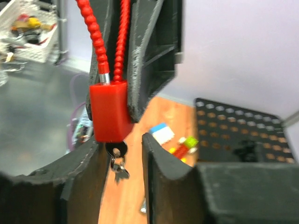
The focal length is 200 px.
less depth (the spot at pixel (x=117, y=211) vs the key at pixel (x=116, y=151)) ... the key at pixel (x=116, y=151)
the spot at pixel (x=286, y=103) distance from the key at pixel (x=116, y=151) ... 95.1cm
depth to the spot at pixel (x=286, y=103) ... 87.0cm
the spot at pixel (x=174, y=23) camera range ... 15.3cm
distance the spot at pixel (x=176, y=87) to the spot at pixel (x=57, y=138) ... 51.7cm
farther from viewpoint the spot at pixel (x=68, y=50) vs the spot at pixel (x=57, y=138) ... the spot at pixel (x=68, y=50)
